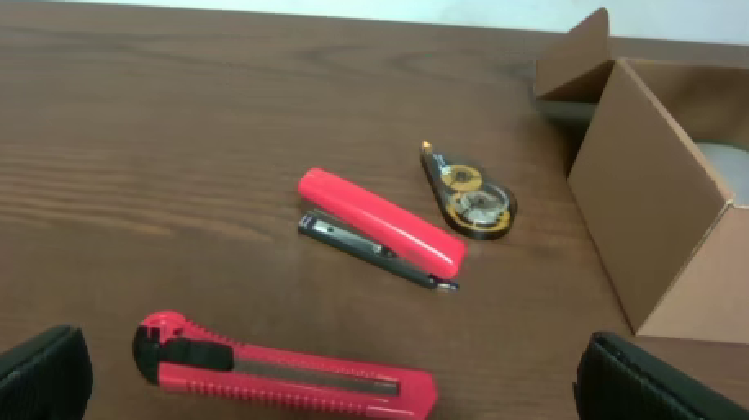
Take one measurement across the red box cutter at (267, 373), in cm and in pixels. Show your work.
Actual span ≈ 14.0 cm
Endpoints: (135, 342), (427, 412)
Apparent span = sqrt((427 - 135)^2 + (412 - 342)^2) = 300 px
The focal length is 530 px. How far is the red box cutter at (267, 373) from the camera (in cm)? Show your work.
Distance from the camera = focal length * actual span / apparent span = 530 * 14.0 / 300 = 24.7 cm
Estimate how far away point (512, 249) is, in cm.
33.1
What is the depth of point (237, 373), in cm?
24.7
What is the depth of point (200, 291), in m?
0.293
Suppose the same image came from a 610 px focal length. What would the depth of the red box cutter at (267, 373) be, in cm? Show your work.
Distance from the camera = focal length * actual span / apparent span = 610 * 14.0 / 300 = 28.5 cm
